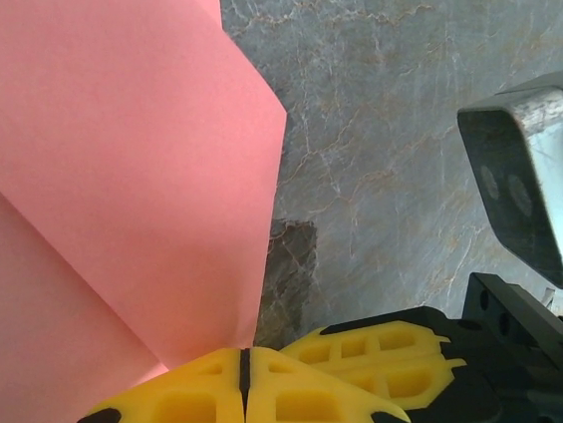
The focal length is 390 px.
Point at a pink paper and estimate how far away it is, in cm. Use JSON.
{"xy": [103, 102], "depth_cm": 7.4}
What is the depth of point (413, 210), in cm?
17.8
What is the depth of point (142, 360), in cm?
9.5
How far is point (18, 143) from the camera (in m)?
0.067
